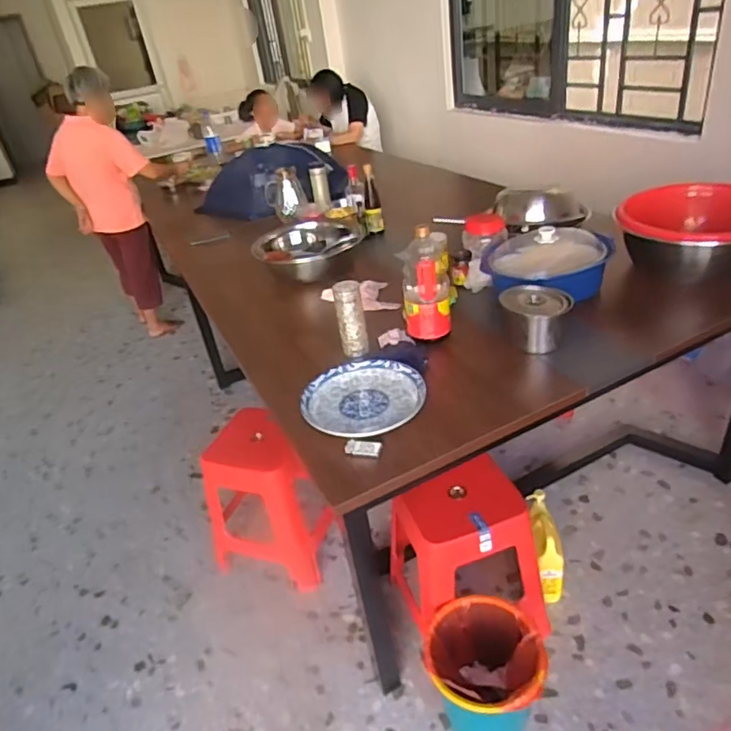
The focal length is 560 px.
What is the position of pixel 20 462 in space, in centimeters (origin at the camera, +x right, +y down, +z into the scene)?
(-150.7, 42.6, 245.1)

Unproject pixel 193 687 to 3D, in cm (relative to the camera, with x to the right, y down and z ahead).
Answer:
(-46.5, 87.2, 152.2)

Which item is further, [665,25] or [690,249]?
[665,25]

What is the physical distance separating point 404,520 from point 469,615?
0.261 m

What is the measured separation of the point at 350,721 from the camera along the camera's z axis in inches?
54.78

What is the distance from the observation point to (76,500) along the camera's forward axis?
2199 mm

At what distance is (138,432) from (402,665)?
1563 mm

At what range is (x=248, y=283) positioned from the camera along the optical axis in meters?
1.765

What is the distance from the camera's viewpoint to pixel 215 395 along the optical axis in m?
2.639

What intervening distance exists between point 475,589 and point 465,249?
1.018 metres

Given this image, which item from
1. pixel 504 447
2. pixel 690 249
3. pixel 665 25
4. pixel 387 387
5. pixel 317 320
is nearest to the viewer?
pixel 387 387

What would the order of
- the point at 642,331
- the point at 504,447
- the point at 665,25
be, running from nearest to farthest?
the point at 642,331 → the point at 504,447 → the point at 665,25

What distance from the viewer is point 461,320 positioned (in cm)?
149.5

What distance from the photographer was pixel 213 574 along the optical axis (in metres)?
1.863

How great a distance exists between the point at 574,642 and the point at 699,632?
320mm

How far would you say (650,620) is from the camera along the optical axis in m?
1.506

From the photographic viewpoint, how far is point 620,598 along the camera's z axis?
61.69 inches

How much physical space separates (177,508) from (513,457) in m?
1.268

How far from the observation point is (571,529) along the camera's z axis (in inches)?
70.59

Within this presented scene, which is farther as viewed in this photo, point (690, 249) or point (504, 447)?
point (504, 447)

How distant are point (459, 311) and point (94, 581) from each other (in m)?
1.487

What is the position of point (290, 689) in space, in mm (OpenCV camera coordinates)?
(-200, 860, 1490)
